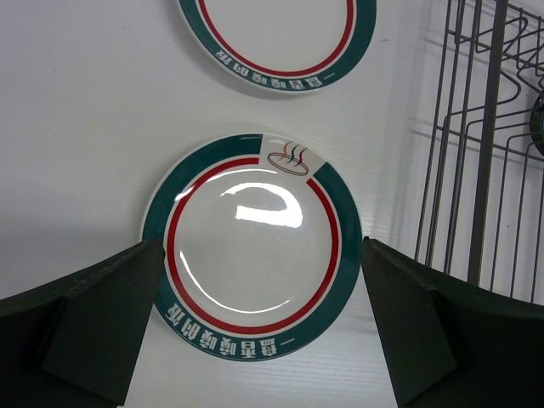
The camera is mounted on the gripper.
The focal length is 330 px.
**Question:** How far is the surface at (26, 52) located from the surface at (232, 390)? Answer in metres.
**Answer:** Approx. 0.334m

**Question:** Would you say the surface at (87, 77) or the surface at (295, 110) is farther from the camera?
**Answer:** The surface at (295, 110)

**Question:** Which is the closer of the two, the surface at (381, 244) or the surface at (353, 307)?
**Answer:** The surface at (381, 244)

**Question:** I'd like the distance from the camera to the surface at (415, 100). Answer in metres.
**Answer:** Approx. 0.367m

